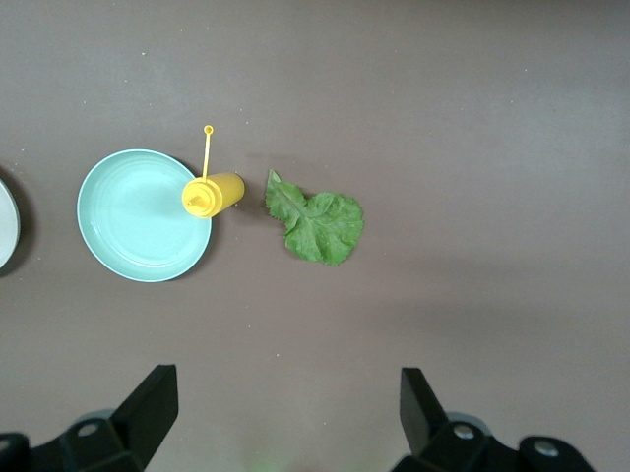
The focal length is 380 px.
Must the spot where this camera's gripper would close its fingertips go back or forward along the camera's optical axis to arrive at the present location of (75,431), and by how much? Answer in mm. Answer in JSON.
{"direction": "back", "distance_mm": 61}

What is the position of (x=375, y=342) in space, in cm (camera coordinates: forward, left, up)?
(62.5, -9.5, -17.3)

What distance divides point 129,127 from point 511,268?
2.036 feet

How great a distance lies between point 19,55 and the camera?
53.7cm

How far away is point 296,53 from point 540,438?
54.2 centimetres

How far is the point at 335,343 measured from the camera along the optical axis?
626mm

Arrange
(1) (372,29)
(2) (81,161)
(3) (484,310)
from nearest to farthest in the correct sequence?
(1) (372,29)
(2) (81,161)
(3) (484,310)

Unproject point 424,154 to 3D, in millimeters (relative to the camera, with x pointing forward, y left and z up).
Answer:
(563, -159, 123)

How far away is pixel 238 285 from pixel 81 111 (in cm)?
34.6

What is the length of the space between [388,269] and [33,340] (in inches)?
23.50

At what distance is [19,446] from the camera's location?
0.337ft

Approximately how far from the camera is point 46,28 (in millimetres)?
529

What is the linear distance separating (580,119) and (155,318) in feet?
2.363

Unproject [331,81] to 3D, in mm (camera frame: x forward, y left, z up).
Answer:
(542, -20, 224)

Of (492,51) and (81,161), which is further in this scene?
(81,161)

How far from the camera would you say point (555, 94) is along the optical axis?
544 mm

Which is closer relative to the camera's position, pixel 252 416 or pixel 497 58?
pixel 497 58

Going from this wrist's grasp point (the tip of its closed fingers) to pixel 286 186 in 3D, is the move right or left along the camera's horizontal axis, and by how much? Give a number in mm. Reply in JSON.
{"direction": "left", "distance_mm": 34}

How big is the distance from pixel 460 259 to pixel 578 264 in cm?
18.8

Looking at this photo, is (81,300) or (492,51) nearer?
(492,51)

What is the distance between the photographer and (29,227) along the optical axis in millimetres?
589

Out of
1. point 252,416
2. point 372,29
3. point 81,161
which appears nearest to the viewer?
point 372,29

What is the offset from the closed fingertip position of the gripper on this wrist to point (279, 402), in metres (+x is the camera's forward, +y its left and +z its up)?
(0.488, 0.055, -0.224)

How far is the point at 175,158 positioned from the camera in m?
0.566

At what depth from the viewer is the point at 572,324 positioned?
0.616 meters

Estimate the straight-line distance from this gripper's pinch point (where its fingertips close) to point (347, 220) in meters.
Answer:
0.425

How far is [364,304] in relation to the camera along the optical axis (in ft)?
2.006
